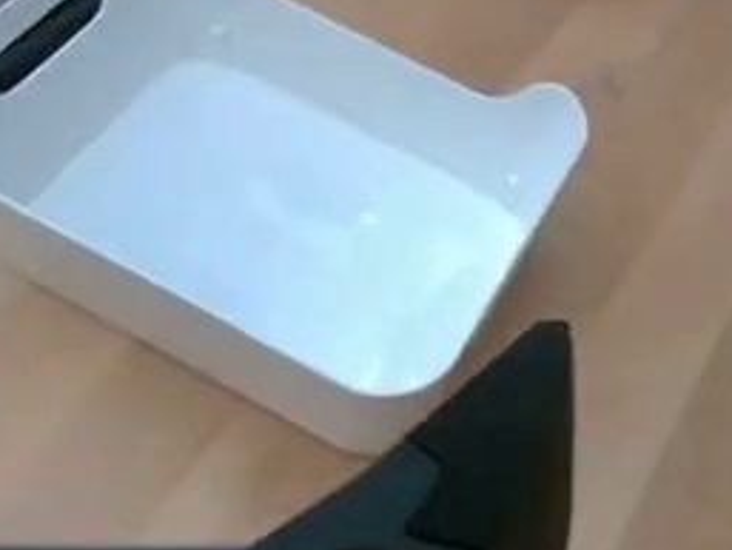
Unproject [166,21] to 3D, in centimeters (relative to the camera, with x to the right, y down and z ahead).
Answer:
(-8.0, -10.5, 40.1)

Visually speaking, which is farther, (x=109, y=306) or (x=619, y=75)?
(x=619, y=75)

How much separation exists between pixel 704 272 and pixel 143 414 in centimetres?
22.8

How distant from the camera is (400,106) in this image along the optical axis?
0.38 metres

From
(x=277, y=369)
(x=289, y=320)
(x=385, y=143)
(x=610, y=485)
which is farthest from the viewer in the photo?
(x=385, y=143)

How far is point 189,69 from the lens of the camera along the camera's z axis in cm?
42.1

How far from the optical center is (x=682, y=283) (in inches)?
14.93

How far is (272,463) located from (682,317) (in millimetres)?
171

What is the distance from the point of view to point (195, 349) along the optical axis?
330 millimetres

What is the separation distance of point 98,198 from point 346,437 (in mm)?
143

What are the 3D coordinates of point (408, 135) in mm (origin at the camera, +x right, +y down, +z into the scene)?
(19, -59, 395)

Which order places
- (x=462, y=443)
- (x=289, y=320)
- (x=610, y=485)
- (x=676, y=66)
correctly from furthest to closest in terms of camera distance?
(x=676, y=66)
(x=289, y=320)
(x=610, y=485)
(x=462, y=443)

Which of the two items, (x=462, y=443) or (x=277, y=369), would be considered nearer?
(x=462, y=443)

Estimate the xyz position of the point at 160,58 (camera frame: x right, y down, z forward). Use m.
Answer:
(-0.084, -0.092, 0.411)

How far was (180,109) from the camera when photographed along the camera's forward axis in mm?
413

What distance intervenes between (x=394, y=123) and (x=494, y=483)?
0.34 m

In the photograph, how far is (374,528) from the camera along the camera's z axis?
2.49 inches

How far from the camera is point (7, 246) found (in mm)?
350

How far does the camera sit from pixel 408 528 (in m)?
0.06

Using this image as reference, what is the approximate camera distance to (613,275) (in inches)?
14.98

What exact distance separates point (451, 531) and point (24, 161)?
34.3 centimetres

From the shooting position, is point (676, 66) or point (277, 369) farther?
point (676, 66)

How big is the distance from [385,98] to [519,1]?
120mm
